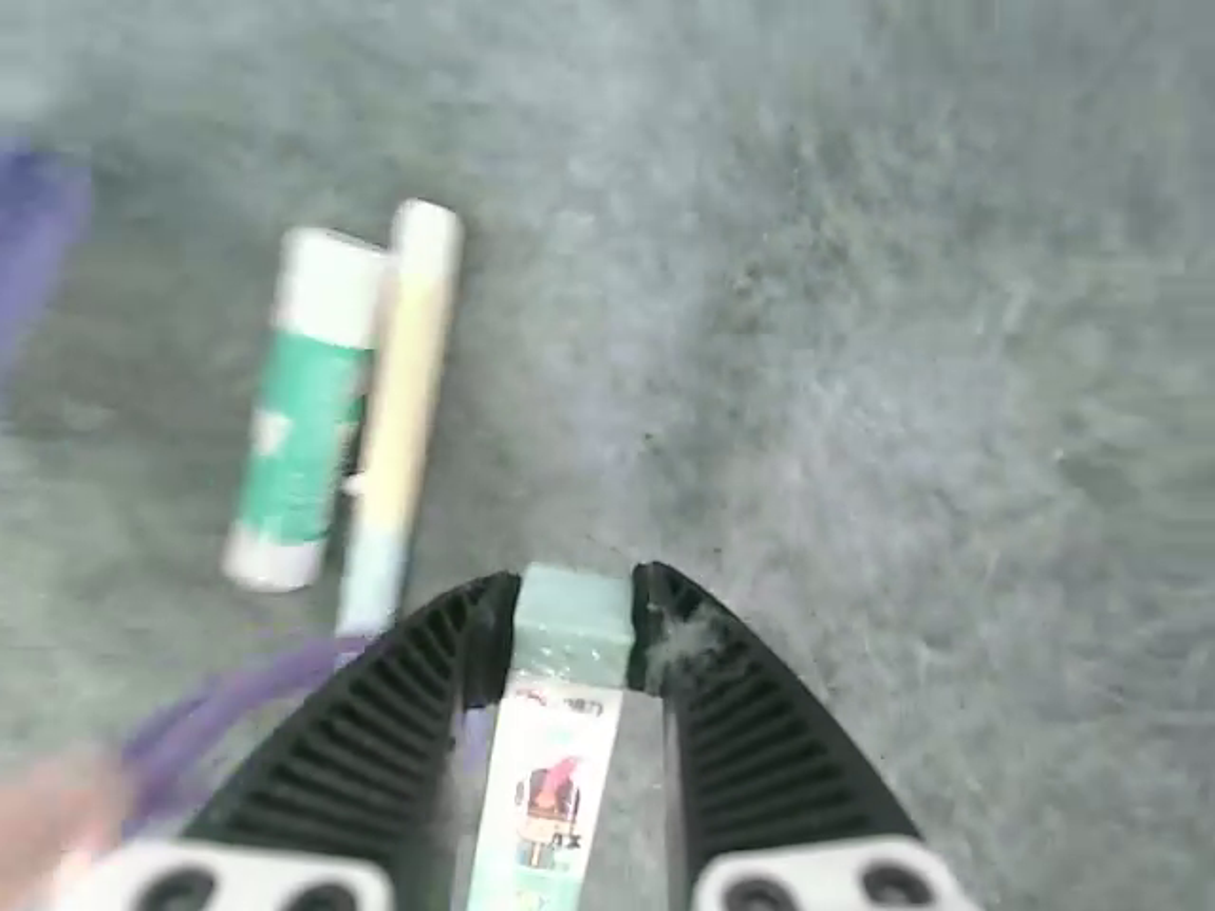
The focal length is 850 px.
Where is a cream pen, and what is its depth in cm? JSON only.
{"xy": [403, 399], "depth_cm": 18.9}
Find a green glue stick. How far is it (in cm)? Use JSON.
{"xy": [300, 427], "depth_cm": 18.4}
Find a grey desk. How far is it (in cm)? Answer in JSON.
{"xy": [912, 285], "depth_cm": 17.8}
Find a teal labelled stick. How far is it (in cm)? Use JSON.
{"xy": [560, 729], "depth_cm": 12.4}
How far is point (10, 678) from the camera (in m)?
0.23
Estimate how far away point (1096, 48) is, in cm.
16.3
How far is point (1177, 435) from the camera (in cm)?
17.8
